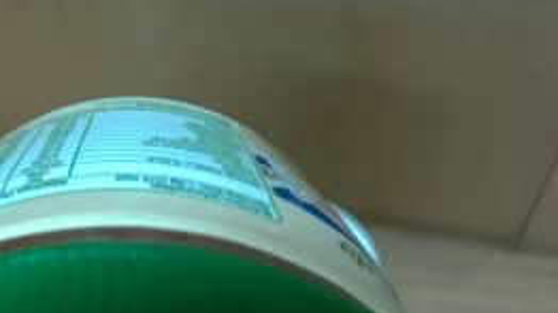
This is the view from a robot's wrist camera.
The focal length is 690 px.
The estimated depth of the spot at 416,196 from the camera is 12 in.
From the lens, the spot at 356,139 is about 11 in away.
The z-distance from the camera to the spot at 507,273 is 11 in.
